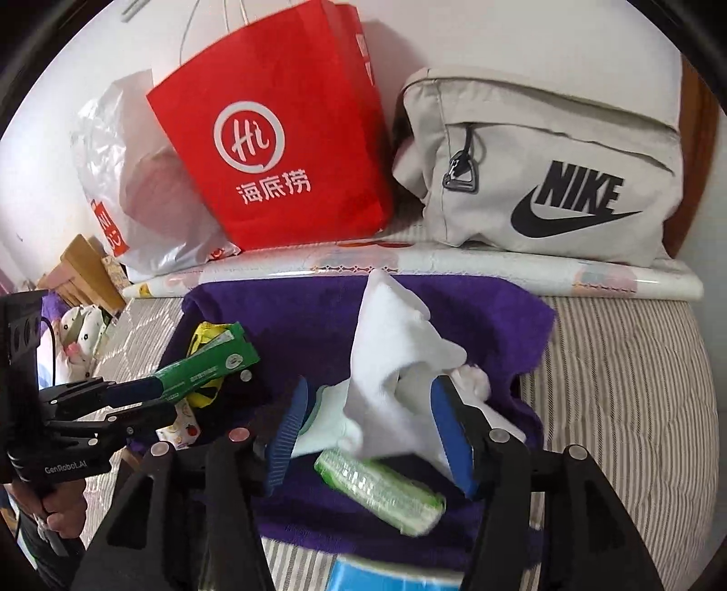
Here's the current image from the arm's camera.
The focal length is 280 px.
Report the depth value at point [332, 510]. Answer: Approx. 15.7 cm
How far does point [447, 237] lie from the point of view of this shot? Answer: Approx. 25.8 cm
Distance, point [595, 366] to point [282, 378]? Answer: Approx. 27.8 cm
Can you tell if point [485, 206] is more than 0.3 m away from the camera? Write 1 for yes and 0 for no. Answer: 0
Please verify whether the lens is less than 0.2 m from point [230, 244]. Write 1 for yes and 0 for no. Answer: 0
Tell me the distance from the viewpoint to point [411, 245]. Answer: Approx. 26.1 cm
